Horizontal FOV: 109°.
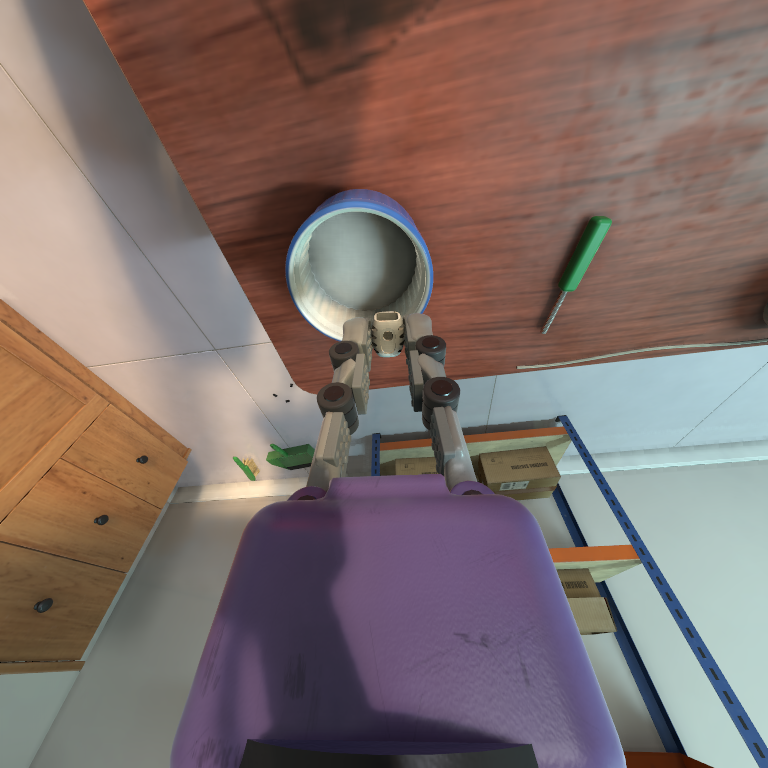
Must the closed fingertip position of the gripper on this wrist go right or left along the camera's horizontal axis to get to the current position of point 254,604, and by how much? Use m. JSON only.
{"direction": "left", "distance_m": 0.024}

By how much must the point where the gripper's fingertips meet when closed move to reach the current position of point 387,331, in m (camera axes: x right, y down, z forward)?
(0.000, -0.009, 0.010)

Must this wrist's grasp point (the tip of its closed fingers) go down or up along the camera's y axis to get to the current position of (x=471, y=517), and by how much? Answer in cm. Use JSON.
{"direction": "down", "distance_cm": 4.4}

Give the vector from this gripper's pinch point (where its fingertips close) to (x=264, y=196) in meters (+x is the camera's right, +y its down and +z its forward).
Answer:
(-0.078, -0.102, 0.044)

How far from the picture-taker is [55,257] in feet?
2.419

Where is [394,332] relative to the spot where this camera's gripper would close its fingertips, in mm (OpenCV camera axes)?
(3, -7, 1)

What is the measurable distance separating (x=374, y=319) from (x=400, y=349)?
22 millimetres

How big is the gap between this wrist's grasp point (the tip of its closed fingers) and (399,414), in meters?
1.116

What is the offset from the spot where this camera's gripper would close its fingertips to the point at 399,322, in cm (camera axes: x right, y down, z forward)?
(0.5, -1.1, -0.2)

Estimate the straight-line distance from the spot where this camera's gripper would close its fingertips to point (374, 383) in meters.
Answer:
0.166

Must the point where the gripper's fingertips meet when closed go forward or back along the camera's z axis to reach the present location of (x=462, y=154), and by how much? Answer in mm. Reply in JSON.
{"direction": "forward", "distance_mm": 30}

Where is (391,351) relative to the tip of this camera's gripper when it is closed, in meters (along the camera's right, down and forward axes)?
(0.002, 0.001, 0.009)

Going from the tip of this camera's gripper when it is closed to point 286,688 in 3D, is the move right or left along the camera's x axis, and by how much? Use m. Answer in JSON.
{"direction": "left", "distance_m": 0.016}

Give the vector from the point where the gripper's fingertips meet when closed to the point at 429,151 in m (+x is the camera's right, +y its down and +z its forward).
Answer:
(0.025, -0.118, 0.029)

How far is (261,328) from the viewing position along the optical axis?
2.959ft

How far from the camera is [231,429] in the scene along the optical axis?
130.5 cm

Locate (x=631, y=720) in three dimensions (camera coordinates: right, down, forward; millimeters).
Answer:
(802, 1090, 883)

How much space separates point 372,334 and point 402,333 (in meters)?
0.015

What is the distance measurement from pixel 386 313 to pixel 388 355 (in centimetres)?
2.1

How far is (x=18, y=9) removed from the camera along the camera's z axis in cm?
45.4
